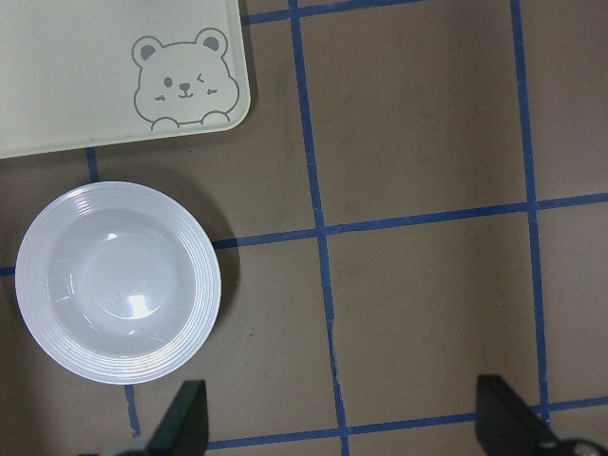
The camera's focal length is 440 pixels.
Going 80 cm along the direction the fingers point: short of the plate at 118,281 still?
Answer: no
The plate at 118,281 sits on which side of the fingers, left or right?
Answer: left
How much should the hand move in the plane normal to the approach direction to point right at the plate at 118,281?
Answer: left by 22.5 cm, down by 4.0 cm
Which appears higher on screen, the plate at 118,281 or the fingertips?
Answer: the plate at 118,281
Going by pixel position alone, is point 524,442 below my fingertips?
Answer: yes
